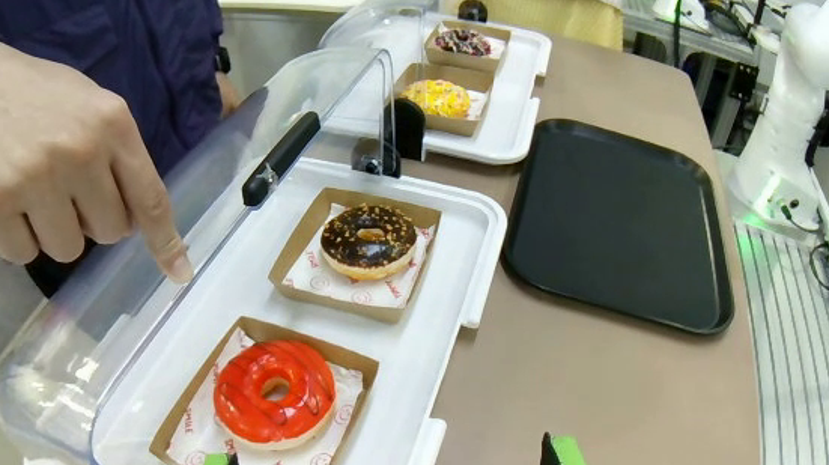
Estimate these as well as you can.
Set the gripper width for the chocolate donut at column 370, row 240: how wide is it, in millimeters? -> 93 millimeters
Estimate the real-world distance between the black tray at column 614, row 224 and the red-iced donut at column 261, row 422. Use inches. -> Straight line: 18.0 inches.
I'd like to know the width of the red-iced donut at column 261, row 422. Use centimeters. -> Somewhere near 9.4 centimeters.
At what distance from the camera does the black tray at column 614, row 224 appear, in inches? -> Somewhere near 23.0 inches.
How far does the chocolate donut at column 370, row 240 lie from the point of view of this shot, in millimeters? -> It's roughly 535 millimeters from the lens.
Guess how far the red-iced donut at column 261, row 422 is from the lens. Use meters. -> Its depth is about 0.395 meters.
